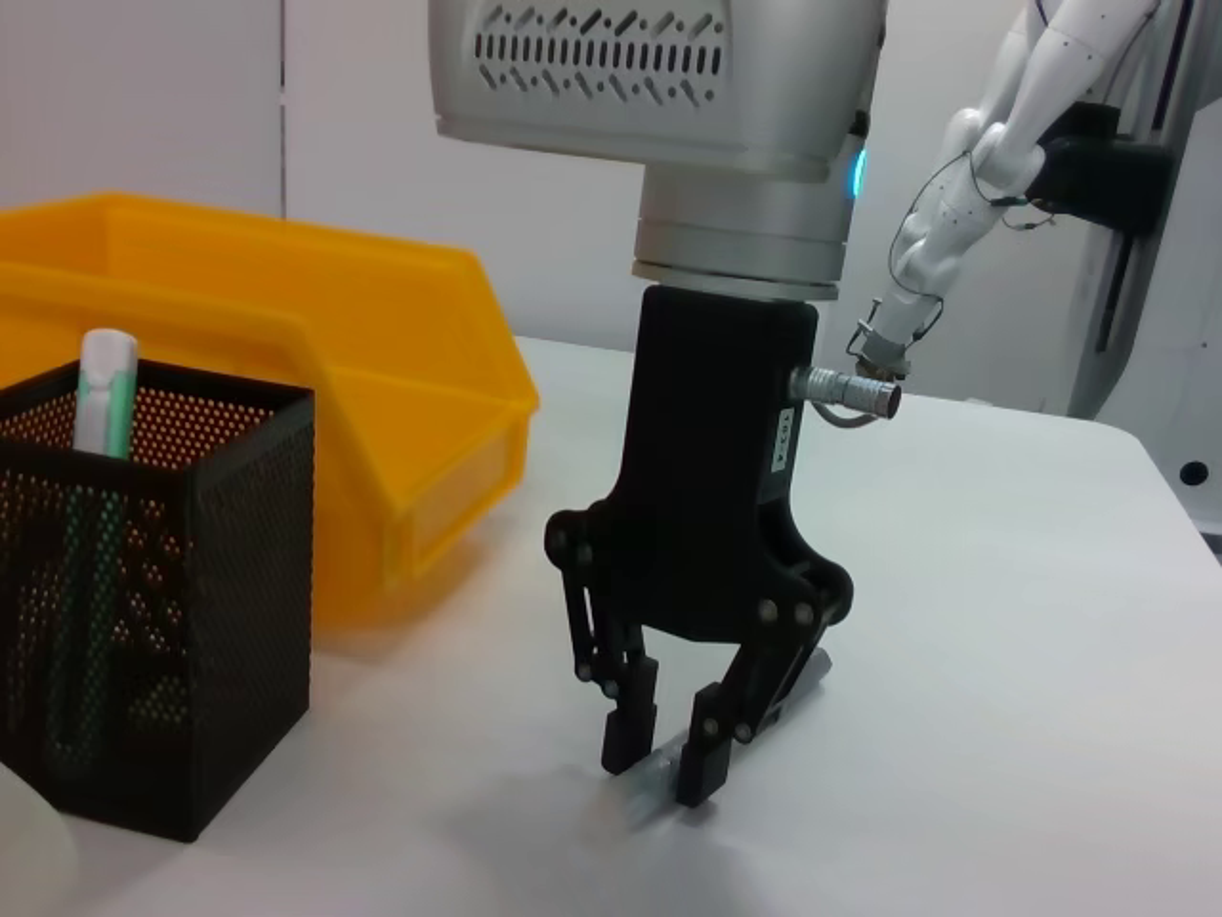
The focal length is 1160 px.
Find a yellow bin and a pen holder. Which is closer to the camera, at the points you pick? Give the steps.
Yellow bin: pixel (388, 325), depth ≈ 50.5 cm
Pen holder: pixel (159, 568), depth ≈ 28.8 cm
Compare the depths: 28.8 < 50.5
Answer: pen holder
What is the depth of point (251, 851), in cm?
31.6
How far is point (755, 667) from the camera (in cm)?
30.5
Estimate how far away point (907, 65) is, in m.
2.301
